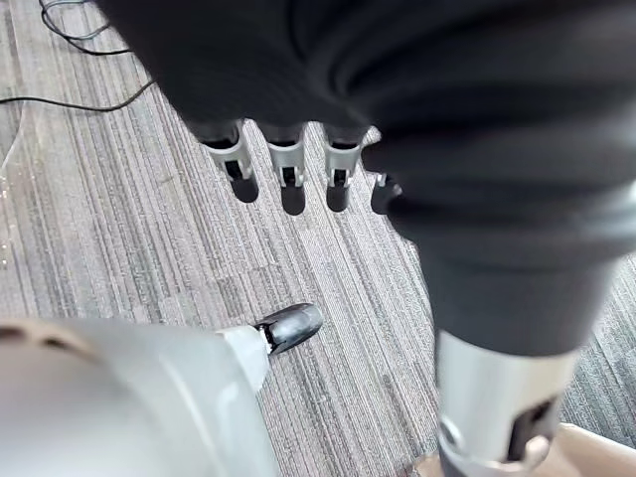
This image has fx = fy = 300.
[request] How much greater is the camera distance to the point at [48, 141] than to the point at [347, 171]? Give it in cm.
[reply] 37.1 centimeters
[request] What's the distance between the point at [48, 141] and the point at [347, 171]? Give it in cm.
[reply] 63.4 centimeters
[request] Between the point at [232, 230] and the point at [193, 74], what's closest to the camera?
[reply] the point at [193, 74]
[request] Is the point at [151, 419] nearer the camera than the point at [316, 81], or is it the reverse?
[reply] the point at [316, 81]
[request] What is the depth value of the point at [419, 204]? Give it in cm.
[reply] 6.1 centimeters
